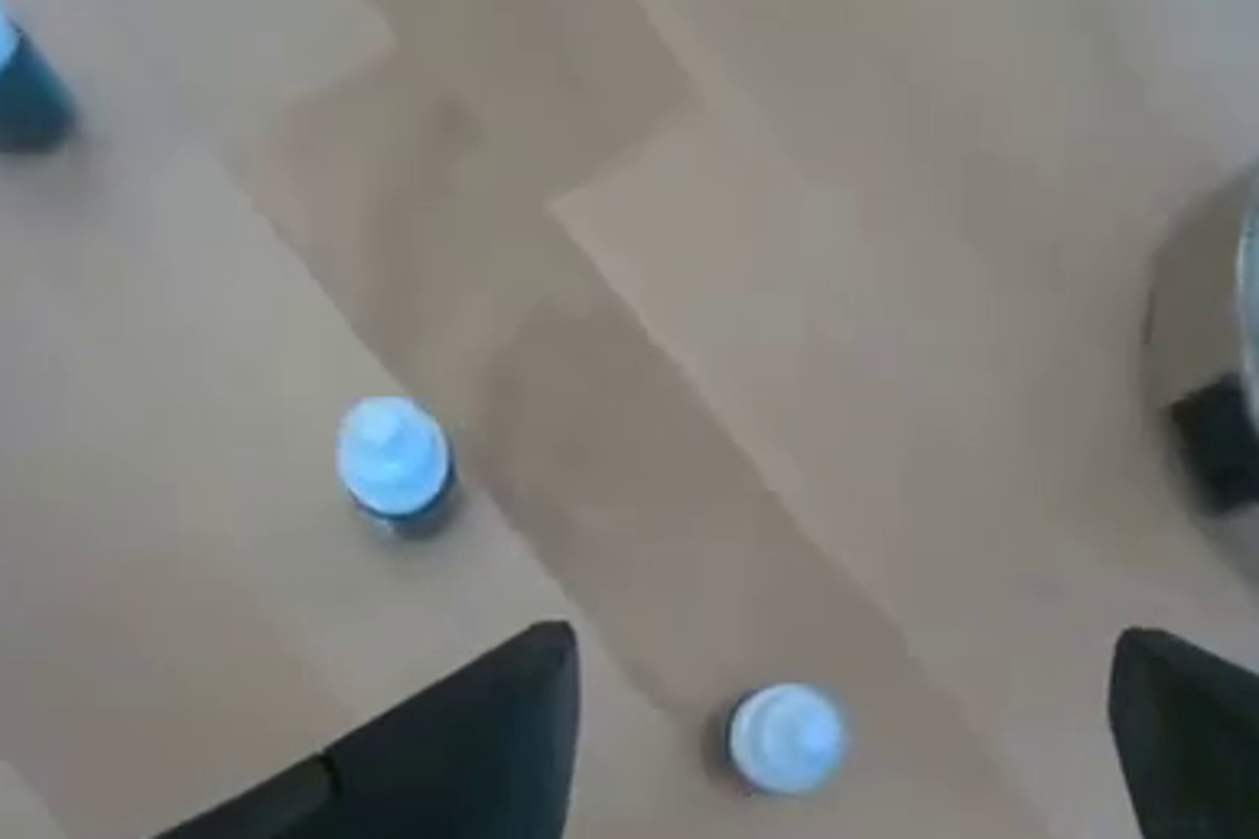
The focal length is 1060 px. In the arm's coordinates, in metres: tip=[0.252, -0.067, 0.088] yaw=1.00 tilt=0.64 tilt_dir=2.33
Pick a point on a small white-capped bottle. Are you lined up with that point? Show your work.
Small white-capped bottle: pixel (785, 736)
Going straight down, the gripper lands at: (735, 732)
Error right in the picture ≈ 0.008 m
Error up in the picture ≈ -0.001 m
Picture right, in the arm's axes = (cos(yaw), sin(yaw)) = (cos(1.00), sin(1.00)) = (0.540, 0.841)
Picture up, in the arm's axes = (-sin(yaw), cos(yaw)) = (-0.841, 0.540)
Move = error right × picture right + error up × picture up = 0.008 × (0.540, 0.841) + (-0.001) × (-0.841, 0.540) = (0.005, 0.006) m
Target = tip + move = (0.252, -0.067) + (0.005, 0.006) = (0.257, -0.061) m
Distance to move = √(0.005² + 0.006²) = 0.008 m
Lined up (within 0.02 m)? 0.008 < 0.02, so yes
